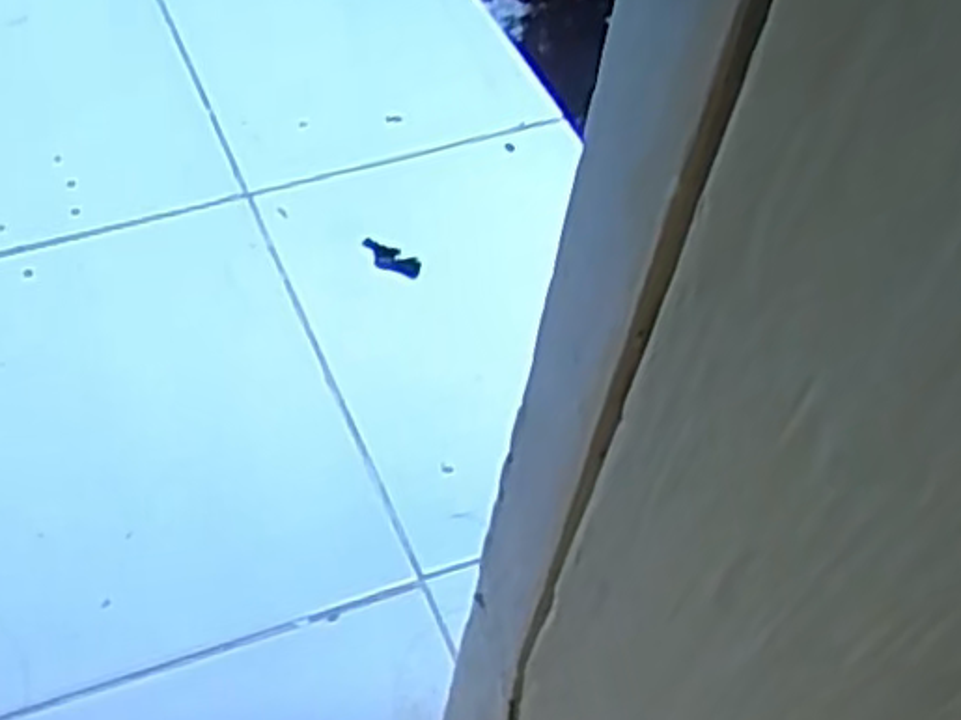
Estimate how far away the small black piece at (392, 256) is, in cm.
73.3
